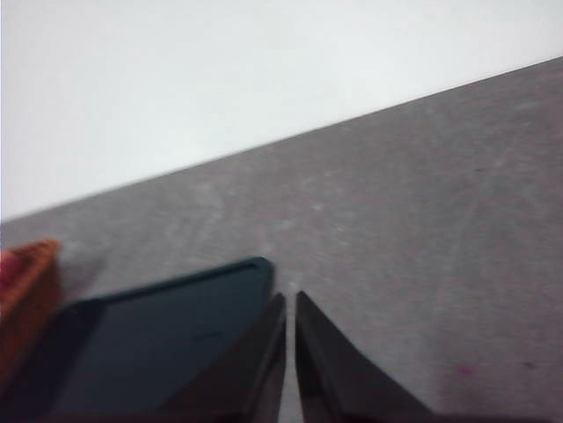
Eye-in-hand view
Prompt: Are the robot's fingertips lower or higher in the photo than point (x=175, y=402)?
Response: The robot's fingertips are higher in the photo.

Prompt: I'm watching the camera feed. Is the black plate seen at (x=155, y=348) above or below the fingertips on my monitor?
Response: The black plate seen at (x=155, y=348) appears below the fingertips in the 2D image.

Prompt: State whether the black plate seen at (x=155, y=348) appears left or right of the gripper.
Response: Left, judging by the image.

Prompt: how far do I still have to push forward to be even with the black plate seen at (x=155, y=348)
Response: 0.188 metres from the fingertips.

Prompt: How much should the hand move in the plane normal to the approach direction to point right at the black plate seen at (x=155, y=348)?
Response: Go 0.121 metres left and 0.175 metres down.

